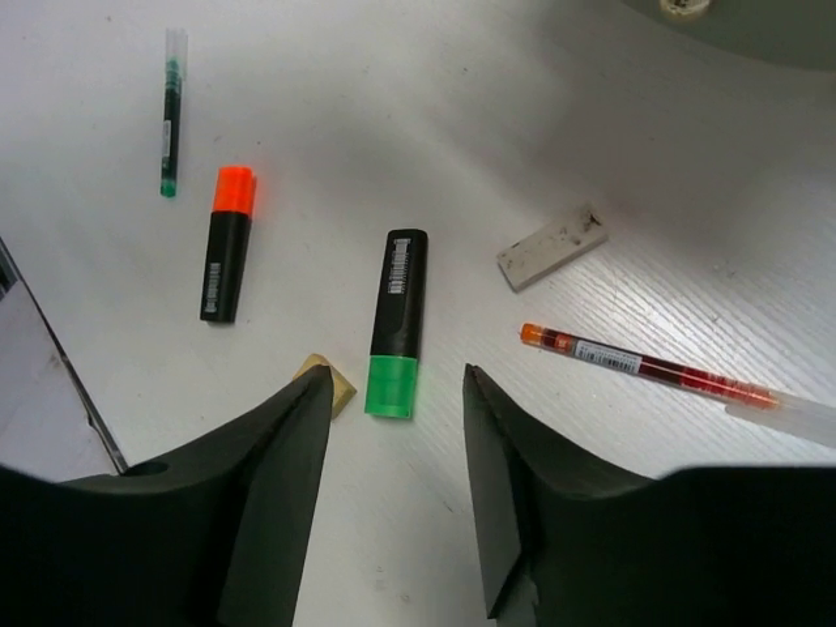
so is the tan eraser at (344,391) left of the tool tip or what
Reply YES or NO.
YES
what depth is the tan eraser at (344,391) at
about 28.6 centimetres
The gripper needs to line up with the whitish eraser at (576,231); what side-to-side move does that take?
right 8.4 centimetres
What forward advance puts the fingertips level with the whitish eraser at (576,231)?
about 11.4 centimetres
